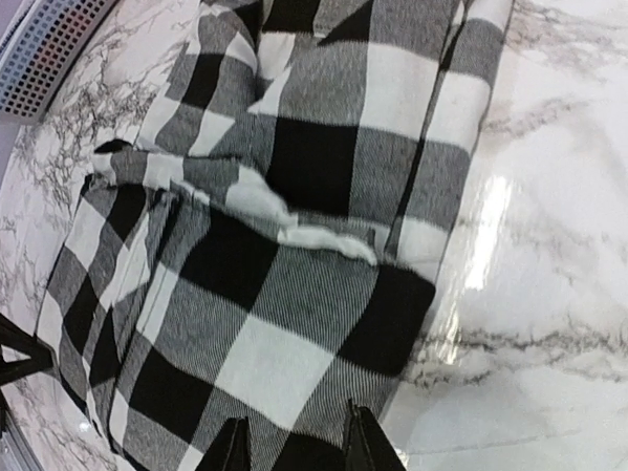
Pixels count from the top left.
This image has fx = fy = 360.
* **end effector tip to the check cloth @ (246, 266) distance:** 0.07 m
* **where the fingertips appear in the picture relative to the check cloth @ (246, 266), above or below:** below
